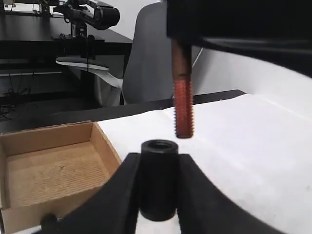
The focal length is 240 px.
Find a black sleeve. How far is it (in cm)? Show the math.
Position in the image: (158, 187)
Opposite edges: (158, 139), (158, 221)
Apparent span = 221 - 139 = 82 px
Real span ≈ 3.6 cm
Distance from the camera = focal length · real span / apparent span = 240 · 3.6 / 82 = 10.5 cm
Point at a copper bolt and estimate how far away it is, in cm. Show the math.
Position in the image: (184, 114)
Opposite edges: (181, 43), (184, 138)
Apparent span = √((184 - 181)² + (138 - 43)²) = 95 px
Real span ≈ 4.0 cm
Distance from the camera = focal length · real span / apparent span = 240 · 4.0 / 95 = 10.1 cm
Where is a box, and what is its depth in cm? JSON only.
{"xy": [105, 147], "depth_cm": 39.6}
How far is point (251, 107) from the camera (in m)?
0.720
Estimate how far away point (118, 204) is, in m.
0.073
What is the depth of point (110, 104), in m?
1.902
